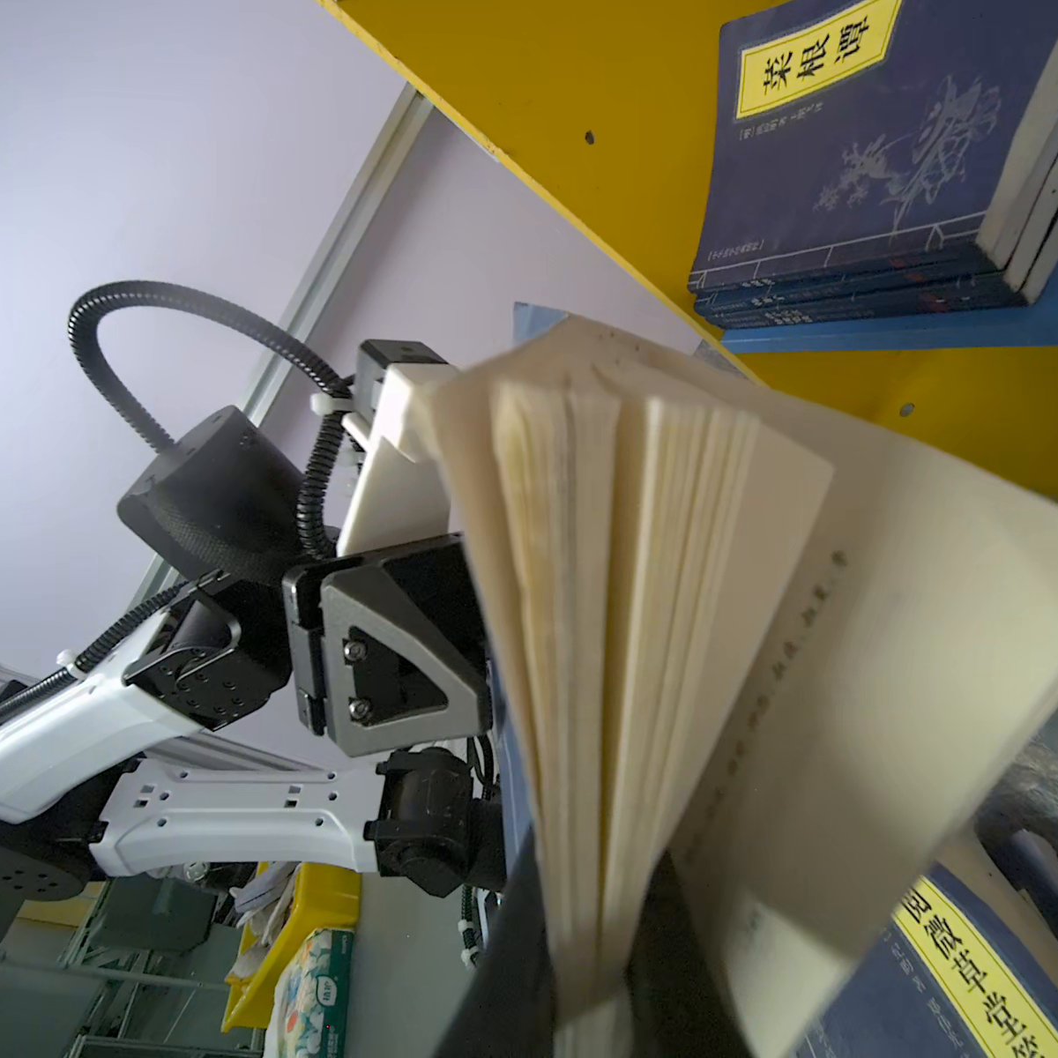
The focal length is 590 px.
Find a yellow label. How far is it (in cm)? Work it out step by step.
Position in the image: (1009, 1026)
Opposite edges: (953, 1002), (1004, 962)
Size in the image = √((1004 - 953)² + (1002 - 962)²) = 65 px
Physical size ≈ 2.6 cm
Distance from the camera = focal length · physical size / size in the image = 590 · 2.6 / 65 = 23.6 cm
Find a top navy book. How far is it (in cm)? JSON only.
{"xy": [874, 97], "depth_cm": 25.0}
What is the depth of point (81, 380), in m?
0.60
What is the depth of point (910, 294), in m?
0.23
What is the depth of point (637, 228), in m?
0.34
